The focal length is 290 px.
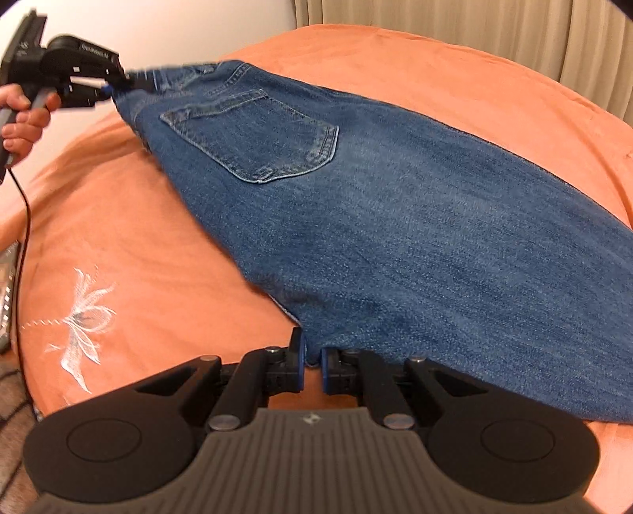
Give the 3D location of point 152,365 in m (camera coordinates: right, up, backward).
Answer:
(-0.091, -0.056, -0.143)

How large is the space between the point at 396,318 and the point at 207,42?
1263 millimetres

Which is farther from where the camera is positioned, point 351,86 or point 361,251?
point 351,86

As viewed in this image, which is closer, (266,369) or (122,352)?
(266,369)

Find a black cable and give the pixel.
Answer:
(28, 222)

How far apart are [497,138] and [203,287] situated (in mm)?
343

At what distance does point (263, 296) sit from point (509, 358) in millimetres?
146

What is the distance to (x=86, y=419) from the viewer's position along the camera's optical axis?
0.142ft

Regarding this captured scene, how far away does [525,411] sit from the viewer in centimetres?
4.8

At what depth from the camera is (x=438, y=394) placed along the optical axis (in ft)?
0.21

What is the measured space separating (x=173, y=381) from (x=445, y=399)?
0.231ft

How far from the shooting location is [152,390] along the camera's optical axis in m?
0.06

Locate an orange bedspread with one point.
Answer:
(150, 253)

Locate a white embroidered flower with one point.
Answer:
[85, 316]

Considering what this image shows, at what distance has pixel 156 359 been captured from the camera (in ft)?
0.48

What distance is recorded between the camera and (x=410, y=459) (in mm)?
41

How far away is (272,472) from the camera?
4.0cm

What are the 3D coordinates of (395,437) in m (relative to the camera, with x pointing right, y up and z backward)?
(0.016, -0.033, -0.048)

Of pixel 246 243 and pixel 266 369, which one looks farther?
pixel 246 243

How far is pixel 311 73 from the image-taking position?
1.241 ft
